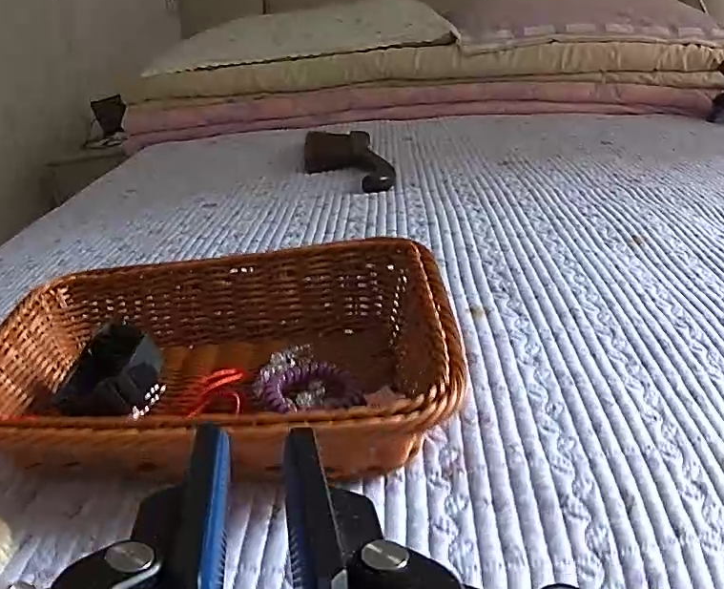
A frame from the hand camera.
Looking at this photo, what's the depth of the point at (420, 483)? About 11.5 in from the camera.
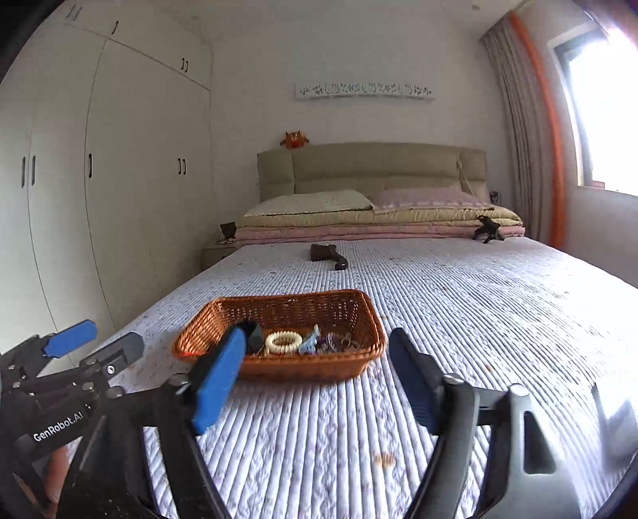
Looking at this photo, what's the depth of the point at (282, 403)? About 10.6 in from the camera.
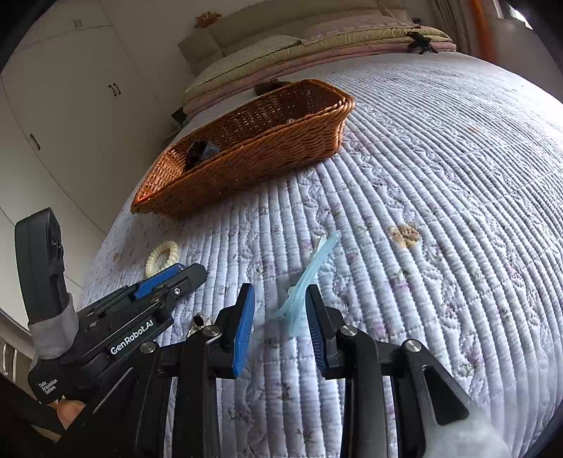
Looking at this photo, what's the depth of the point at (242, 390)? About 4.4 in from the camera.
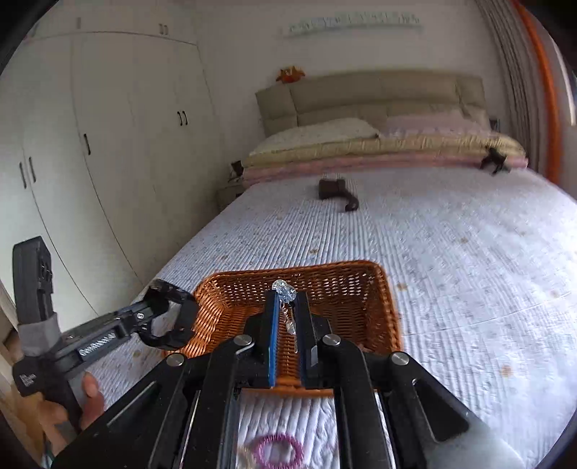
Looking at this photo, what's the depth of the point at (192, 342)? About 11.0 in from the camera.
